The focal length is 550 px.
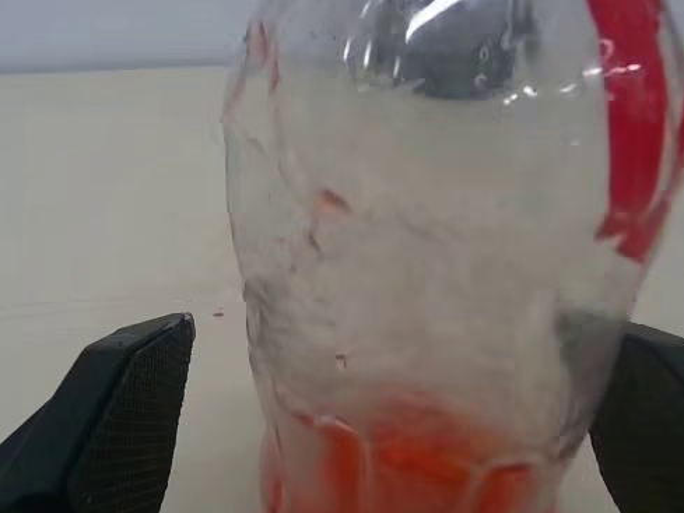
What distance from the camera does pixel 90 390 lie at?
0.068 m

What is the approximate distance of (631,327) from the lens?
0.087 metres

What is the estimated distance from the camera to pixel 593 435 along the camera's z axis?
0.090 meters

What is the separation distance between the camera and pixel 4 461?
59 millimetres

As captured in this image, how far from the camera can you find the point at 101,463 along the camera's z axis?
62 millimetres

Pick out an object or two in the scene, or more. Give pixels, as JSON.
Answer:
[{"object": "little red drink", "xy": [407, 505]}]

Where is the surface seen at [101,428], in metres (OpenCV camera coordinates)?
(-0.028, 0.020, 0.063)

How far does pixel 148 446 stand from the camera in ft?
0.251

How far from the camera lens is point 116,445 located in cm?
6.7

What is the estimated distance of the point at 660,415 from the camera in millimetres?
74

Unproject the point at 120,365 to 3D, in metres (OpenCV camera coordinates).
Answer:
(-0.030, 0.015, 0.073)
